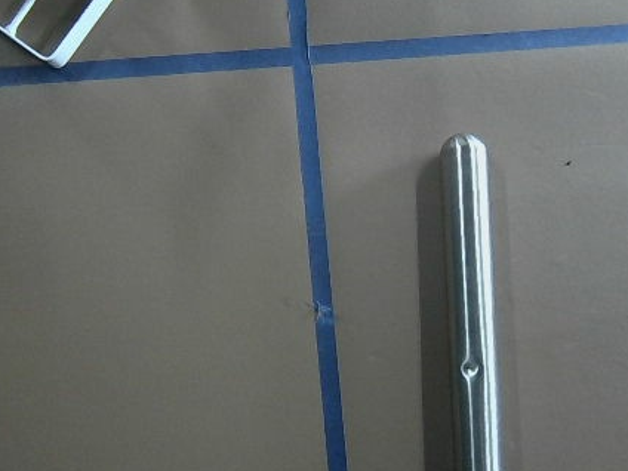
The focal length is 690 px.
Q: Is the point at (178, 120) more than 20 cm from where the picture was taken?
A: yes
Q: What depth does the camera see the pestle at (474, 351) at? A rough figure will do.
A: 34 cm
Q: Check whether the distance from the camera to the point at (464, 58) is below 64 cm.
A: yes
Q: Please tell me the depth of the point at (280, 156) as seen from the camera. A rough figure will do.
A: 36 cm
